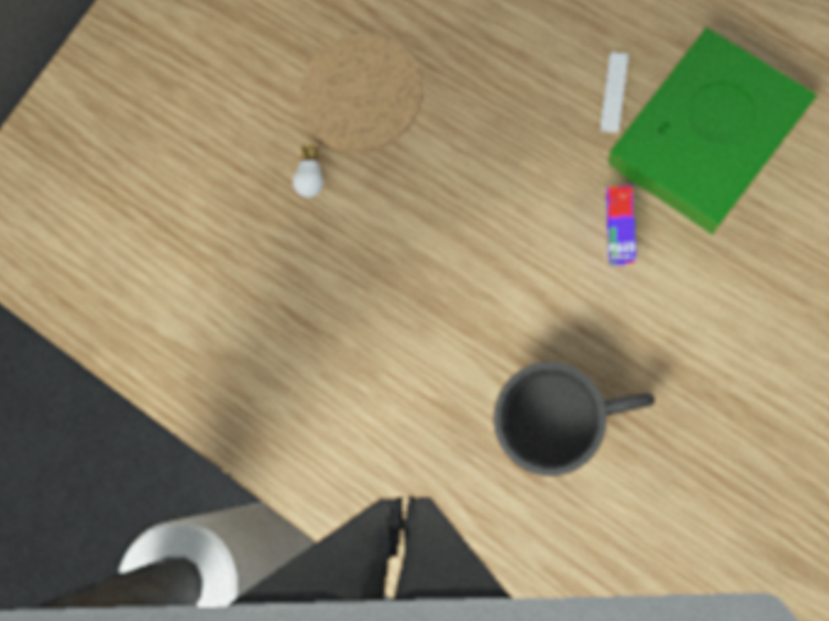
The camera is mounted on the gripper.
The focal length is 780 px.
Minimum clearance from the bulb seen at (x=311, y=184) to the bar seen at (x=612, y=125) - 219 millimetres
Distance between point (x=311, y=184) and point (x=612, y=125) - 235 millimetres
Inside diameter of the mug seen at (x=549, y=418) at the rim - 65 millimetres
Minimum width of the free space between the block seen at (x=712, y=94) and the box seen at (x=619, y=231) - 9 millimetres
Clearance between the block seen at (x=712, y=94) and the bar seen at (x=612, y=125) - 9 millimetres
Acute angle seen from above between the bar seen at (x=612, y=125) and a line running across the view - 80 degrees
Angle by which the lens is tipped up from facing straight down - 14 degrees
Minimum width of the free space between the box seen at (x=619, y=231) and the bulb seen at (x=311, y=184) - 219 millimetres
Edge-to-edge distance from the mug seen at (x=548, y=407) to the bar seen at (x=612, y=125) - 188 millimetres
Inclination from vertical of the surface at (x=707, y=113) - 90 degrees
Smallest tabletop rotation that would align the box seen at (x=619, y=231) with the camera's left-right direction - 90 degrees
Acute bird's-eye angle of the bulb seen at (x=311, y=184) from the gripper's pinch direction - 89 degrees
